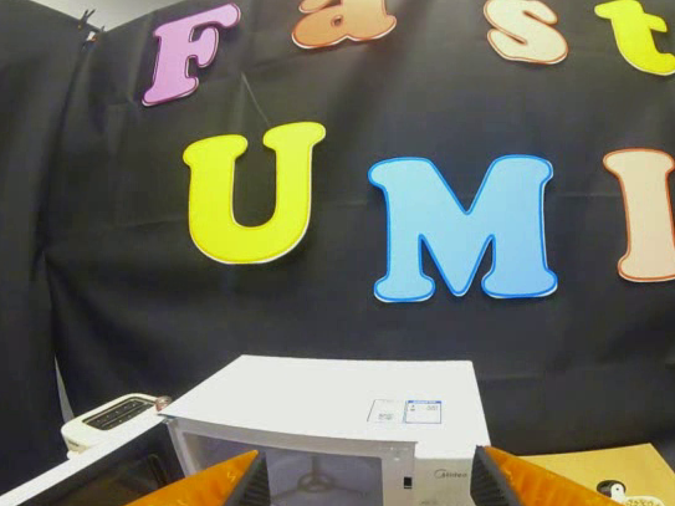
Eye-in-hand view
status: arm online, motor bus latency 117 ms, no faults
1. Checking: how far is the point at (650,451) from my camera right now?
53.0 cm, roughly.
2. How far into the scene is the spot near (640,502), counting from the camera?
Its depth is about 37.4 cm.
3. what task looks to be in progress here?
Possibly opening or closing a microwave
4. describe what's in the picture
A gripper with orange fingers faces a white Midea microwave with its door open, with a toaster-like appliance to the left and colorful cutout letters on a black backdrop behind.
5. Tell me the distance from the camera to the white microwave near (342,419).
I'd estimate 44.5 cm.
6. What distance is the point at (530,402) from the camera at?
67.5 cm, roughly.
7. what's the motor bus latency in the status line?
The motor bus latency is 117 ms.
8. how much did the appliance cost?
Can't tell from the photo
